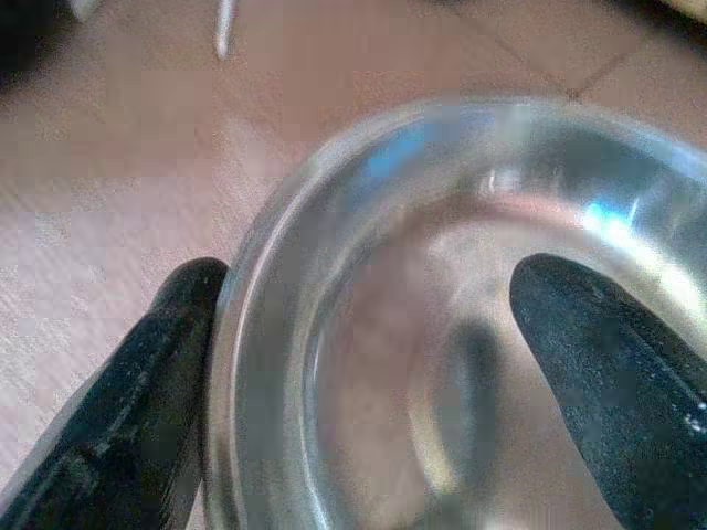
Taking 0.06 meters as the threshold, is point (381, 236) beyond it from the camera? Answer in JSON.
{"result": true}

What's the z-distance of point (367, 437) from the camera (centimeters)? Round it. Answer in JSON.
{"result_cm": 11}

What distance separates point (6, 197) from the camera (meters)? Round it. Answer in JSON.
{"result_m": 0.12}

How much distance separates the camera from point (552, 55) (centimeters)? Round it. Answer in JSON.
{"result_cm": 22}

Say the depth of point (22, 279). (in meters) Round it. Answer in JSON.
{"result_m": 0.11}

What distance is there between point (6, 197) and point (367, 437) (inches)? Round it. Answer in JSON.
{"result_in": 5}

